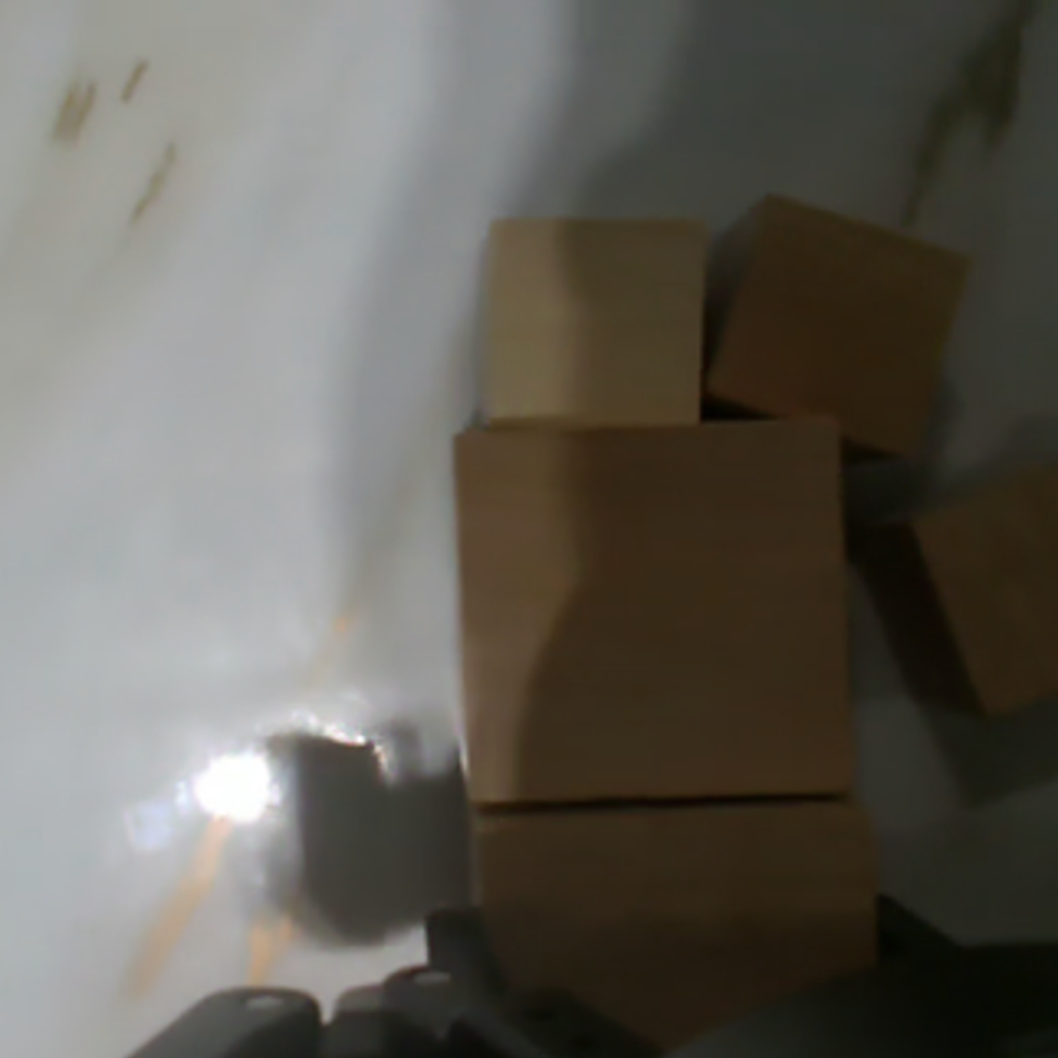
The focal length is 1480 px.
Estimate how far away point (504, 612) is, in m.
0.191
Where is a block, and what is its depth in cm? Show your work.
Position in the image: (652, 537)
Edge pixels: (461, 618), (845, 607)
Apparent span = √((845 - 461)² + (618 - 607)²) = 384 px
True span ≈ 4.9 cm
Depth = focal length · true span / apparent span = 1480 · 4.9 / 384 = 18.9 cm
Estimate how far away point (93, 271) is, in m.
0.238
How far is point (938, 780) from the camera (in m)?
0.239
